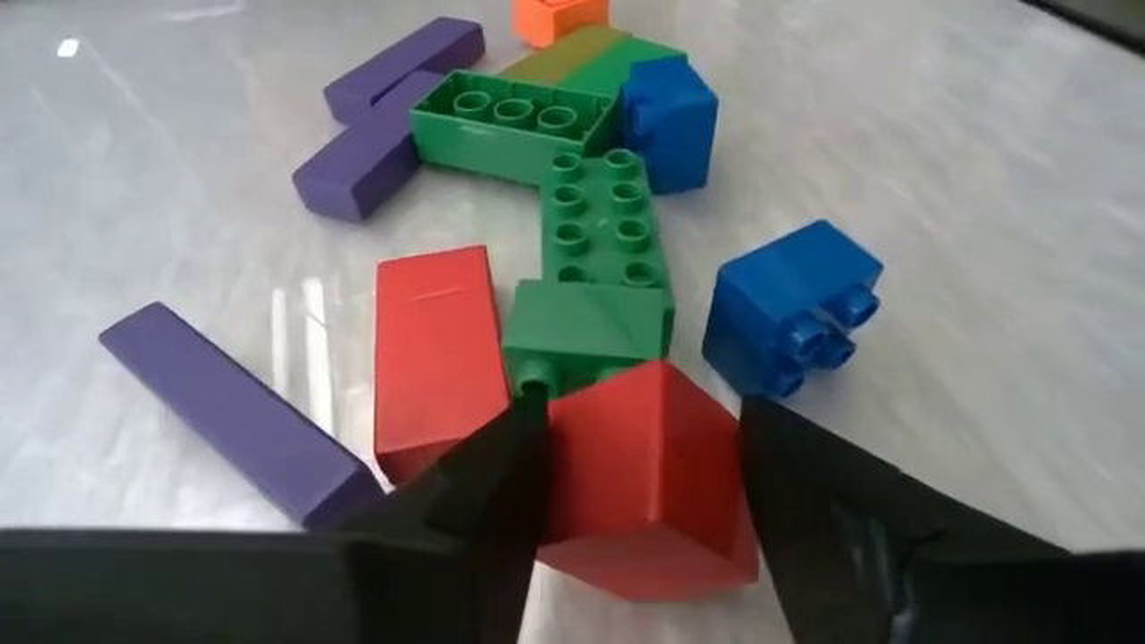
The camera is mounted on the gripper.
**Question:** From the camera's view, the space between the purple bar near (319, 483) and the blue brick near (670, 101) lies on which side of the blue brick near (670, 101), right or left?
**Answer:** left

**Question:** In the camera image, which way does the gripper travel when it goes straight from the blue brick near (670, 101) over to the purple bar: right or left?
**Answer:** left

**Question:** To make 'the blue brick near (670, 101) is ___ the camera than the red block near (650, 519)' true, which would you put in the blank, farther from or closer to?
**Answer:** farther from

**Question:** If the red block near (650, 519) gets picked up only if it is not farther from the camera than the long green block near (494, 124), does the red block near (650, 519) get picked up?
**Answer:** yes

